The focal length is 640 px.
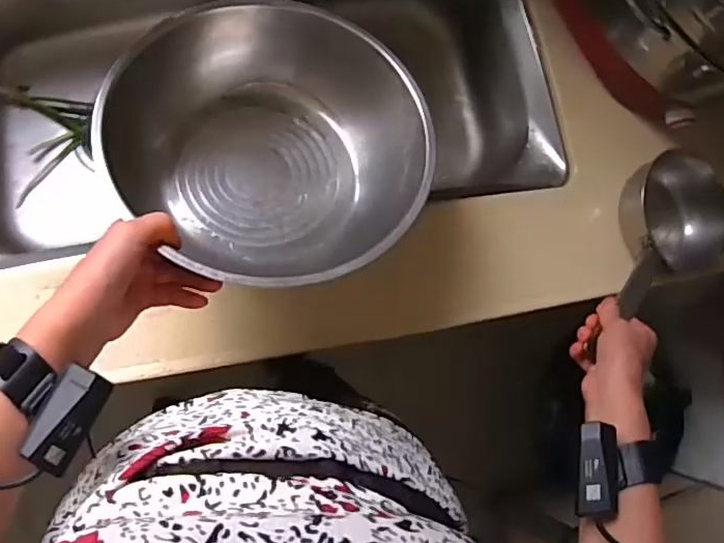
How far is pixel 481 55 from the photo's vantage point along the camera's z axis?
0.80 metres

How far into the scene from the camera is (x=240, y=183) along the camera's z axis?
0.57 m

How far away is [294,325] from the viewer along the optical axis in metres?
0.61

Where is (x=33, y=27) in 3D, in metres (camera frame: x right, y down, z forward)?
(-0.419, -0.329, 0.715)

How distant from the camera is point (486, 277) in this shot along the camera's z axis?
0.66 meters

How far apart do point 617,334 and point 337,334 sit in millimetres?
268

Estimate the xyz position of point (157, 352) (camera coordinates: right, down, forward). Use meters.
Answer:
(-0.195, 0.077, 0.588)

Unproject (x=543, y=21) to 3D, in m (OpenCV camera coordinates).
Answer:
(0.223, -0.296, 0.701)

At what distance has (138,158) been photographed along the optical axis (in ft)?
1.60

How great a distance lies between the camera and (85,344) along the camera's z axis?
1.296 ft

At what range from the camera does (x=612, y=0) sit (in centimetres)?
66.4

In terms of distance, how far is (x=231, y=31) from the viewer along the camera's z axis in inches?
19.00

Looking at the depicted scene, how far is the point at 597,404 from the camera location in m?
0.51
